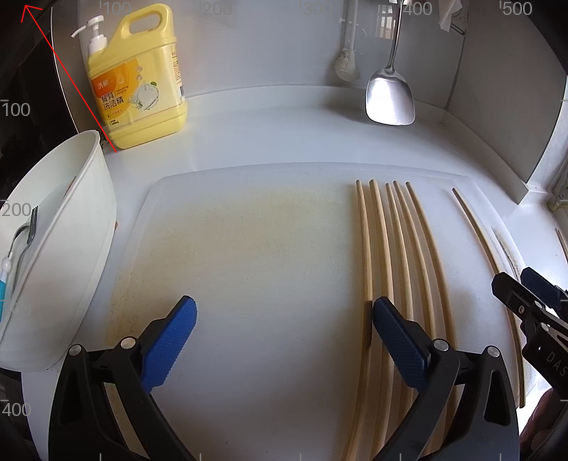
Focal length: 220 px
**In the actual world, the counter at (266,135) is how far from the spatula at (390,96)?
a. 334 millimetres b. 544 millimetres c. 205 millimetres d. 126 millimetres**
c

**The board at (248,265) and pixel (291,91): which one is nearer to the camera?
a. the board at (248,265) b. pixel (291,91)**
a

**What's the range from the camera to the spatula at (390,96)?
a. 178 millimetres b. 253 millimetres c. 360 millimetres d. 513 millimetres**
b

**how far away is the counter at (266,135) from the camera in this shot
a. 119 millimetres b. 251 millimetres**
b

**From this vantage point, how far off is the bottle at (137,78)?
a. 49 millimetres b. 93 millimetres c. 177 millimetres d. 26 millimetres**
c

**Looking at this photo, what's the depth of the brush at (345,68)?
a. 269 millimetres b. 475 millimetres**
a

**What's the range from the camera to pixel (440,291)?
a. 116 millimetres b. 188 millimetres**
a

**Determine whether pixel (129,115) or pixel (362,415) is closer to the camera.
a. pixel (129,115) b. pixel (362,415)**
b

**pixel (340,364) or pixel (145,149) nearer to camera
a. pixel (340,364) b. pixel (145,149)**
a

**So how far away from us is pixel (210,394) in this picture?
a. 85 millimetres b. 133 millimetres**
a

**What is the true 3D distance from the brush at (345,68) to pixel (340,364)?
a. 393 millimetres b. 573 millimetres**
a

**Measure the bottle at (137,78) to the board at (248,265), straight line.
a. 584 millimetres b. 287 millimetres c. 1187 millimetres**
b

